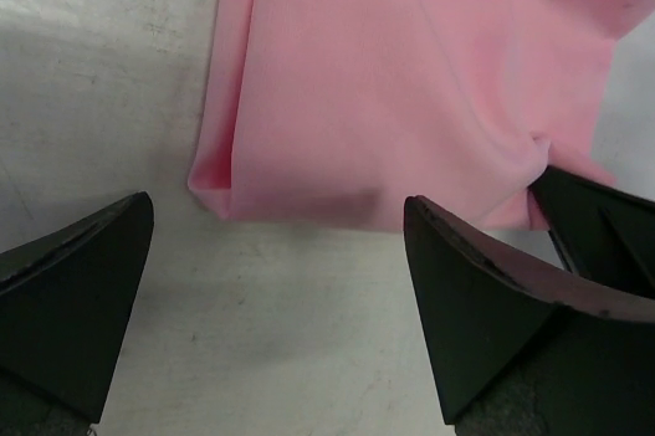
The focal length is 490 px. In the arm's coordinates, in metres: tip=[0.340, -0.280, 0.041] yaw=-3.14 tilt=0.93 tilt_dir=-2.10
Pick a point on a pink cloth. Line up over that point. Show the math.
Pink cloth: pixel (429, 1)
Going straight down, the gripper lands at: (257, 195)
Gap right in the image ~ 0.079 m
Gap up in the image ~ 0.070 m
Image right, in the arm's axes = (cos(yaw), sin(yaw)) = (cos(-3.14), sin(-3.14)) = (-1.000, -0.002)
Image up, in the arm's axes = (-sin(yaw), cos(yaw)) = (0.002, -1.000)
Move = gap right * image right + gap up * image up = 0.079 * (-1.000, -0.002) + 0.070 * (0.002, -1.000) = (-0.079, -0.070) m
Target = tip + move = (0.340, -0.280) + (-0.079, -0.070) = (0.261, -0.350) m
Length of the move = sqrt((-0.079)**2 + (-0.070)**2) = 0.106 m
Lined up to begin with (within 0.02 m)? 0.106 >= 0.02, so no
